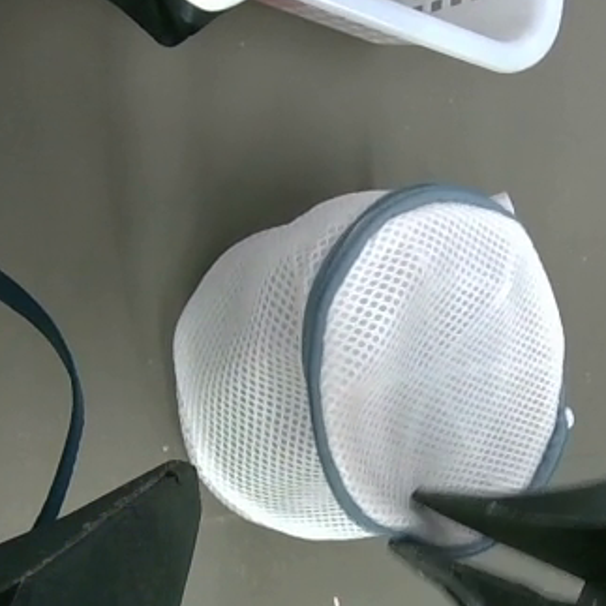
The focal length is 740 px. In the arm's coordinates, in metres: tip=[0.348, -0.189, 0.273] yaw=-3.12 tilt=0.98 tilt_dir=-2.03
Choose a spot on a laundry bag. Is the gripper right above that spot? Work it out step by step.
Laundry bag: at (370, 348)
Where the gripper would land: (120, 401)
Offset right in the image: about 0.059 m
Offset up in the image: about 0.026 m
Image right, in the arm's axes = (cos(yaw), sin(yaw)) = (cos(-3.12), sin(-3.12)) = (-1.000, -0.022)
Image up, in the arm's axes = (-sin(yaw), cos(yaw)) = (0.022, -1.000)
Move = offset right * image right + offset up * image up = 0.059 * (-1.000, -0.022) + 0.026 * (0.022, -1.000) = (-0.058, -0.027) m
Target = tip + move = (0.348, -0.189) + (-0.058, -0.027) = (0.290, -0.216) m
Distance to move = sqrt((-0.058)^2 + (-0.027)^2) = 0.064 m
Lined up (within 0.02 m)? 0.064 >= 0.02, so no
